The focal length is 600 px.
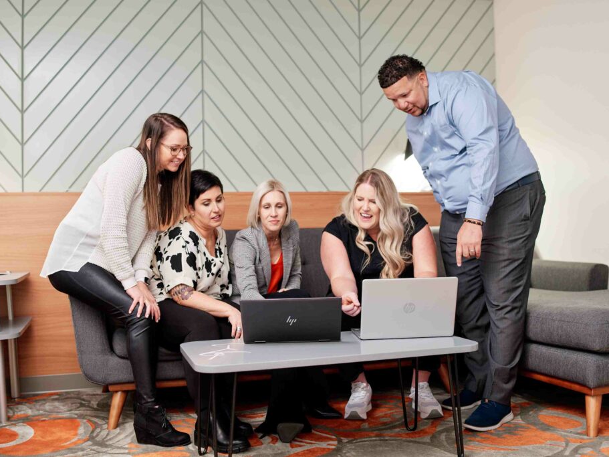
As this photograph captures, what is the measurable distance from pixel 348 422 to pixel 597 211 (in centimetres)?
178

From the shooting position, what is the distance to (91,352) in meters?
2.35

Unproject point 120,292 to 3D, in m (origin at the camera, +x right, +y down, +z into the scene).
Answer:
(-0.68, 0.24, 2.20)

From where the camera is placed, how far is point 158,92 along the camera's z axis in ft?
10.6

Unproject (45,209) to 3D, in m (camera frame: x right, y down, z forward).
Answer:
(-1.24, -0.09, 2.89)

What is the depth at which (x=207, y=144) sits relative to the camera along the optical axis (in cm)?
330

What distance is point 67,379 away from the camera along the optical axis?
2885 millimetres

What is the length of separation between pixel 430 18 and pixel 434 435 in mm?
2598

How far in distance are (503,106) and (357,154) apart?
1312 millimetres

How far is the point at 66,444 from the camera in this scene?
2.13m

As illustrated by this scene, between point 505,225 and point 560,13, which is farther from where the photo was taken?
point 560,13

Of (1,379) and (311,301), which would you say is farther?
(1,379)

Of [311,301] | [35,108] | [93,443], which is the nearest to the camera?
[311,301]

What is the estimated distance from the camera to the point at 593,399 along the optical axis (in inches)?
83.3

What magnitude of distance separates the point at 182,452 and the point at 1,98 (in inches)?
81.8

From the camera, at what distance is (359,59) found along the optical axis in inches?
140

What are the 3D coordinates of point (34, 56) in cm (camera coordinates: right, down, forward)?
(-138, -88, 308)

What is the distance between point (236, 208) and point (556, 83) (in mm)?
1931

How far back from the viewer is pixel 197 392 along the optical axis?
202cm

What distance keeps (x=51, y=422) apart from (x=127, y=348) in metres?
0.51

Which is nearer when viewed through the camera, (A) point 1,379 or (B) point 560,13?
(A) point 1,379

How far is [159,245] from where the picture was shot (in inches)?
95.1

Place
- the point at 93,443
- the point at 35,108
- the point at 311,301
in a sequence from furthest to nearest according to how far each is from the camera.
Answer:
the point at 35,108 > the point at 93,443 > the point at 311,301
